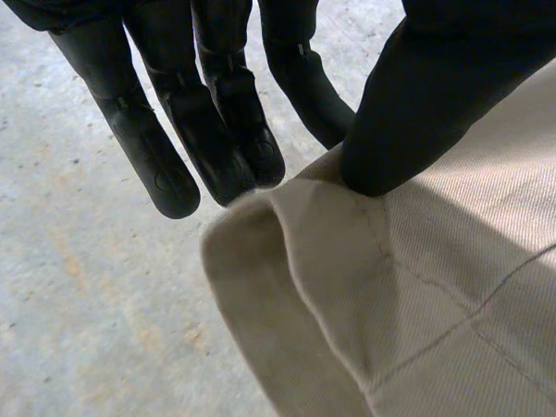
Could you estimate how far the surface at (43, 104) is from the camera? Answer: About 0.607m.
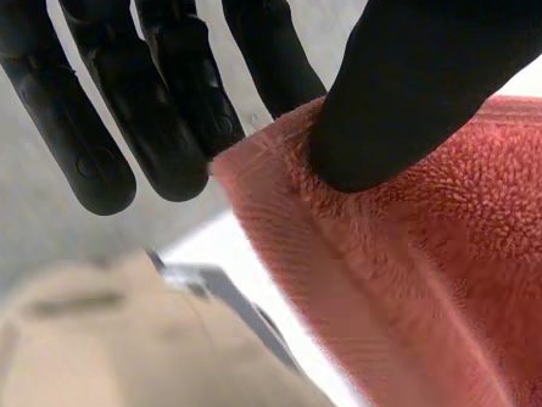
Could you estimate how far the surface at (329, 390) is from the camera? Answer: About 0.338m.
